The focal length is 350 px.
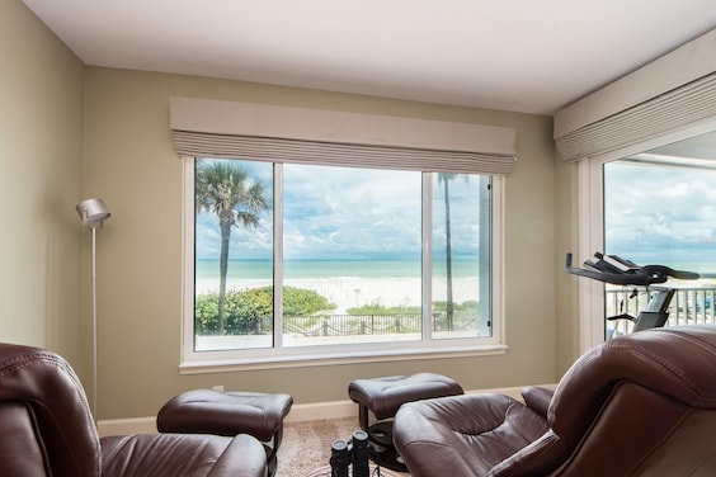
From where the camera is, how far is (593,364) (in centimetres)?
81

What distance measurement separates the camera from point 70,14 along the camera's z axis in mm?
1799

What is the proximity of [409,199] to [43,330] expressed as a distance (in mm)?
2622

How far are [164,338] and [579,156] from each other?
349 cm

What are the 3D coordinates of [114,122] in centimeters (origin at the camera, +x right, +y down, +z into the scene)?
(-167, -79, 230)

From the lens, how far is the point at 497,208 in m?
3.13

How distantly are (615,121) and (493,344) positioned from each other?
195 cm

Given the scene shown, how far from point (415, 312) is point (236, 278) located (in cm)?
151

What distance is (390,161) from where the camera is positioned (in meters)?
2.80

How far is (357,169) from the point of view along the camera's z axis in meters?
2.86

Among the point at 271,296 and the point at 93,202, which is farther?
the point at 271,296

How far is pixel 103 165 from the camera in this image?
7.50 ft

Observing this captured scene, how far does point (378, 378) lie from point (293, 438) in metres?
0.72

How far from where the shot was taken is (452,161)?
2946 mm

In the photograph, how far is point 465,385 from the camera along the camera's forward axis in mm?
2970

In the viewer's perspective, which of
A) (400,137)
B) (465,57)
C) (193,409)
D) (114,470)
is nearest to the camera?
(114,470)

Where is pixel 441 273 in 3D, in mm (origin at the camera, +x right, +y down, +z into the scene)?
(711, 305, 3052)

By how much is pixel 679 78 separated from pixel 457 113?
53.3 inches

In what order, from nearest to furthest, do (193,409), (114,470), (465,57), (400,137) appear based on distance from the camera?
(114,470) < (193,409) < (465,57) < (400,137)

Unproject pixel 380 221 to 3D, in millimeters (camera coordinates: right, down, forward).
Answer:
(179, -141, 2931)

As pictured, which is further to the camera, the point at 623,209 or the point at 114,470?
the point at 623,209

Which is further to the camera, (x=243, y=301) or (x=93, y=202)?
(x=243, y=301)

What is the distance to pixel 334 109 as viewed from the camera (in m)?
2.70
